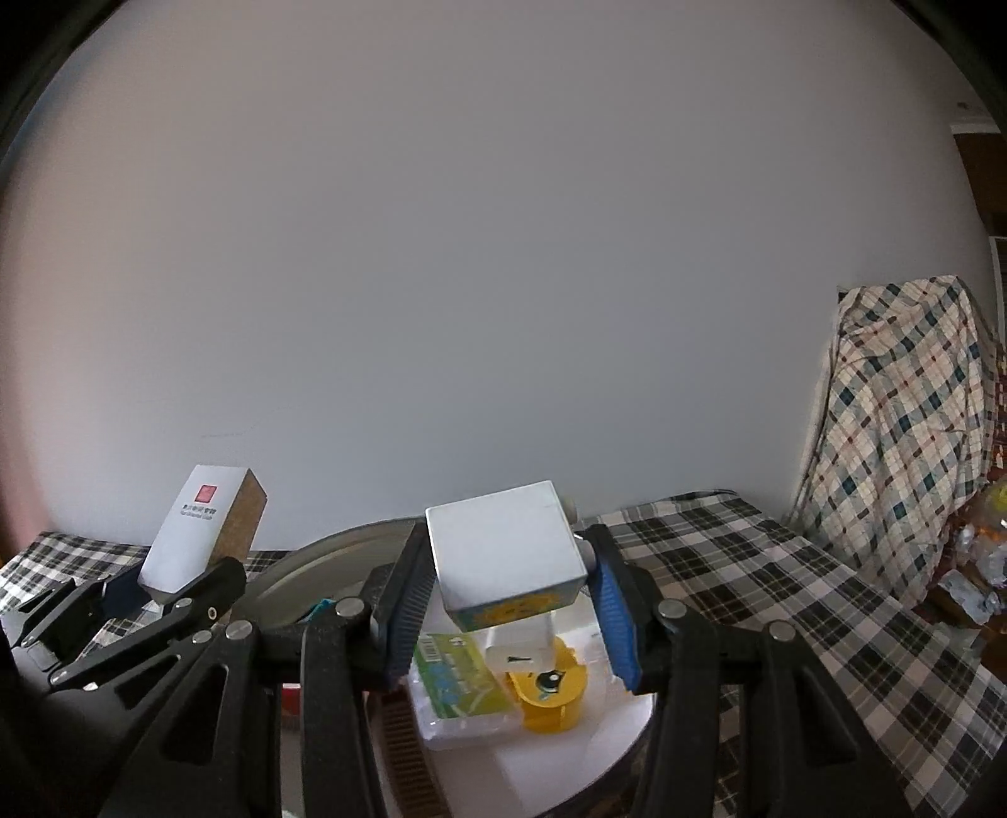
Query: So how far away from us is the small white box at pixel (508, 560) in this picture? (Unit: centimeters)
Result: It's about 9.4 cm away.
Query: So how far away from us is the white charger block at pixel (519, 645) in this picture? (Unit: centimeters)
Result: It's about 17.6 cm away.
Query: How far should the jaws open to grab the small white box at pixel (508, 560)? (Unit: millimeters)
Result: About 36 mm across.
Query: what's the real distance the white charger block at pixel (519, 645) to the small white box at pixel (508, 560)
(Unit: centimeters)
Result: approx 11.3 cm
